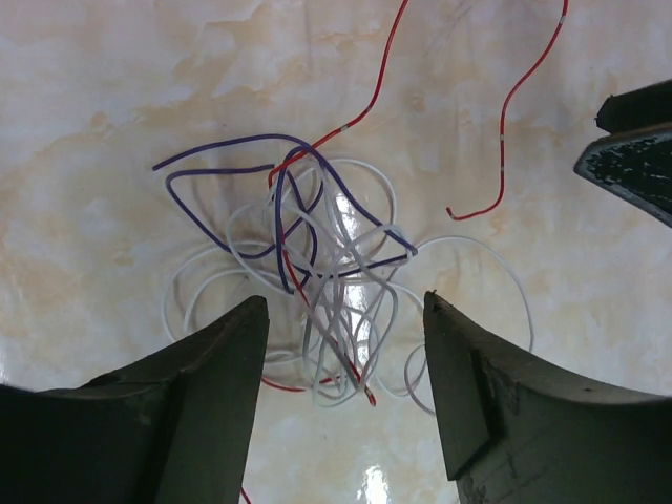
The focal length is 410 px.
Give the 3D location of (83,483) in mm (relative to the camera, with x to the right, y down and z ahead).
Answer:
(-32, 29, 50)

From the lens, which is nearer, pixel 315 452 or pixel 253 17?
pixel 253 17

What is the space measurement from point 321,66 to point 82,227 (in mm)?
119

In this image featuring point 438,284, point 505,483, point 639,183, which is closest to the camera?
point 505,483

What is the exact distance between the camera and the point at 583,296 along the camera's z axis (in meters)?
0.25

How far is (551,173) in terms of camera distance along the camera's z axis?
0.23 metres

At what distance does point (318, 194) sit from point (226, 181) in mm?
41

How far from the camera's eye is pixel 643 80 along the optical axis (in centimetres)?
25.4

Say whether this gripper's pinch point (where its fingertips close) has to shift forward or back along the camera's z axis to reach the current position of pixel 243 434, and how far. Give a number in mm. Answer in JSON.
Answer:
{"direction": "back", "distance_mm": 37}

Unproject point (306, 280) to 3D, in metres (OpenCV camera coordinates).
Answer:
(-0.016, 0.013, 0.187)

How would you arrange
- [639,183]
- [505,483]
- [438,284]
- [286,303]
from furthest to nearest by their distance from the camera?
[438,284] → [286,303] → [639,183] → [505,483]

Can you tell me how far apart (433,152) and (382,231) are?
48mm

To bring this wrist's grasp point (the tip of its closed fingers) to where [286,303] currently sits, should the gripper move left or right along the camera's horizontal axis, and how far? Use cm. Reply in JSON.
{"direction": "left", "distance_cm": 2.6}

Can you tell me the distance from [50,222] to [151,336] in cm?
5.7

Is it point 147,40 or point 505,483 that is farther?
point 147,40

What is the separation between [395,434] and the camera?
21.2 centimetres

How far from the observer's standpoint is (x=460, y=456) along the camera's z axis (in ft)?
0.31

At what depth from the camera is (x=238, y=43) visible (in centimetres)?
16.8

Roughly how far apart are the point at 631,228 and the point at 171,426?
11.59 inches

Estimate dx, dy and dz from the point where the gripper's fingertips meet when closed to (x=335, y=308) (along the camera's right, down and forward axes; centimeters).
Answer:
(-0.4, 0.7, 4.5)

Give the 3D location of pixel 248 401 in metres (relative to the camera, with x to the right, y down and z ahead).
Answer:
(-0.027, 0.043, 0.118)

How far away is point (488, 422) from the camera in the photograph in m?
0.08

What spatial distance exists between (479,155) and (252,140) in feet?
0.39

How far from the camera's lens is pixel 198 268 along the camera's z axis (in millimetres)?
170

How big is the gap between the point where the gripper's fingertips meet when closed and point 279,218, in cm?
5.2

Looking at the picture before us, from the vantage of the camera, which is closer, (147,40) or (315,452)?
(147,40)

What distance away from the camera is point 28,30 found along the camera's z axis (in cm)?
14.3
